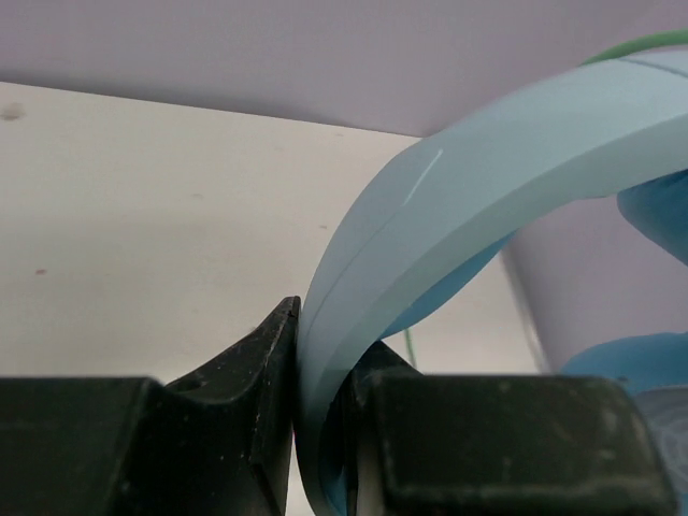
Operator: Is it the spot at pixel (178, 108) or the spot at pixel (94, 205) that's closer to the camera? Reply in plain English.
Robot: The spot at pixel (94, 205) is closer to the camera.
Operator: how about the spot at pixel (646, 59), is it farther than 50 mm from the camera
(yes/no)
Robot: yes
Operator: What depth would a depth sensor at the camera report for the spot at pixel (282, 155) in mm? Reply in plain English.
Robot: Estimated at 717 mm.
